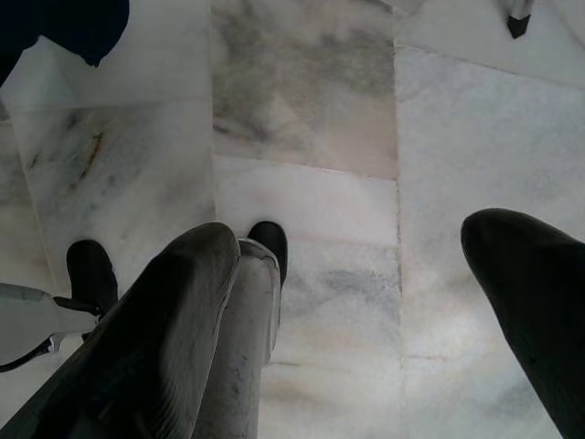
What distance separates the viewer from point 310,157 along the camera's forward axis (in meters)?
0.60

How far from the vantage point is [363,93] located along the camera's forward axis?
59.8 centimetres

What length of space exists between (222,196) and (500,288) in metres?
0.55

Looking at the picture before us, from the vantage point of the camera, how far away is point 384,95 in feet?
1.96

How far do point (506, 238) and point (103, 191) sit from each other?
24.90 inches

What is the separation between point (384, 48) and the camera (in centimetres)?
59.6

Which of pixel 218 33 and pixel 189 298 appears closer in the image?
pixel 189 298

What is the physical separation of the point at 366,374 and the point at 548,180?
17.56 inches

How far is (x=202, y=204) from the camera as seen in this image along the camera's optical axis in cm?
60.4

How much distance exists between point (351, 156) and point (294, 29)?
8.88 inches

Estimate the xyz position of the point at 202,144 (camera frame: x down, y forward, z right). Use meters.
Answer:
(-0.118, 0.601, -0.145)

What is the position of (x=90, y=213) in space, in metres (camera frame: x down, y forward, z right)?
(-0.005, 0.606, -0.330)

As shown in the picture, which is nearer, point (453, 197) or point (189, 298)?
point (189, 298)

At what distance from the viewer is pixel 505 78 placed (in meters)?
0.60

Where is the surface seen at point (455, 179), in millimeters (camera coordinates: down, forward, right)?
(-61, 605, 272)

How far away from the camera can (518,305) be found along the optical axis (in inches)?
3.12

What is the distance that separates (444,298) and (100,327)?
0.63 m

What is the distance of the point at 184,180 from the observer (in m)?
0.60

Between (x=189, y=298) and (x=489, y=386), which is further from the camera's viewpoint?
(x=489, y=386)

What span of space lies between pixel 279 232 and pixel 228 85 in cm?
25.3

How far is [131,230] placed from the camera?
607 millimetres
